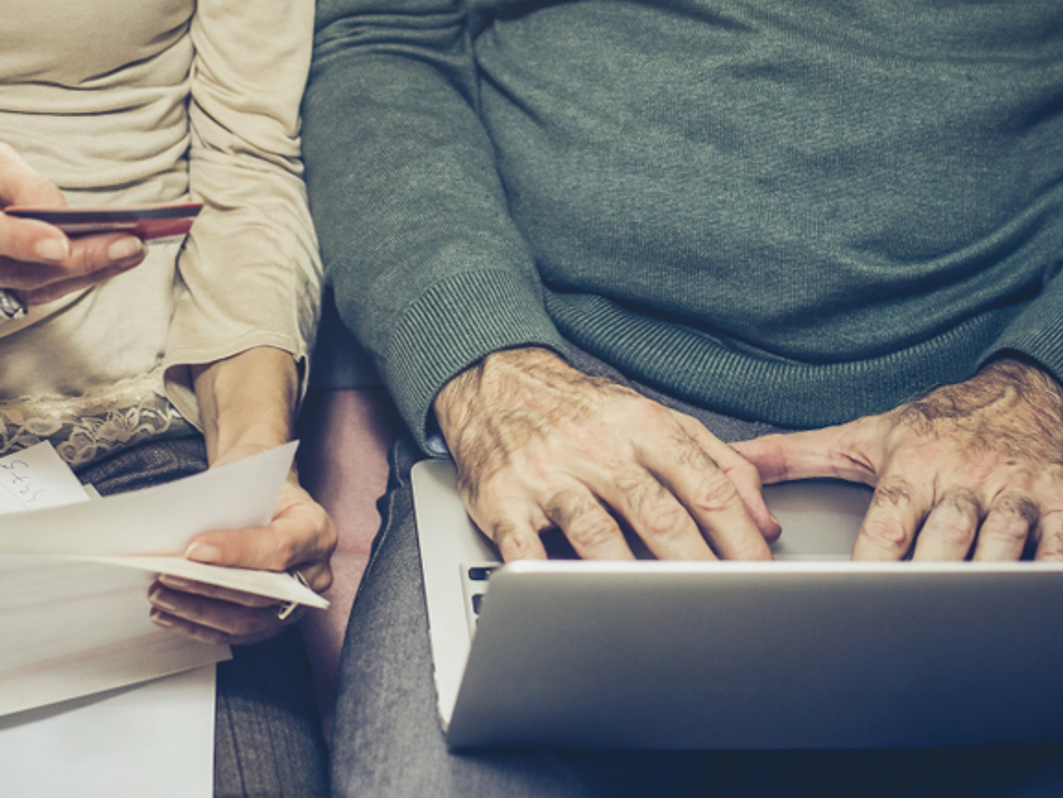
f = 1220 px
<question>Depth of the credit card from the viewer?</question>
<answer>21.1in.</answer>
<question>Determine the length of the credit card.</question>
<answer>3.3in.</answer>
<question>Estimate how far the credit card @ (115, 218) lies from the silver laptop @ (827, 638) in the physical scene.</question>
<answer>13.6in.</answer>
